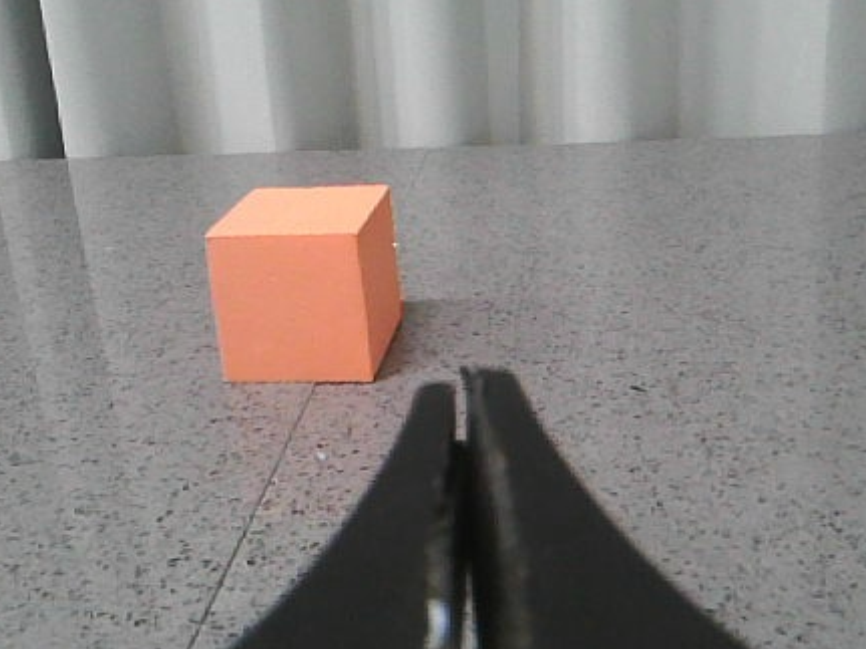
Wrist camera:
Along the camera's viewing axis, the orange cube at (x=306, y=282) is 38 cm out.
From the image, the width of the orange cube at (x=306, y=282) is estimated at 8 cm.
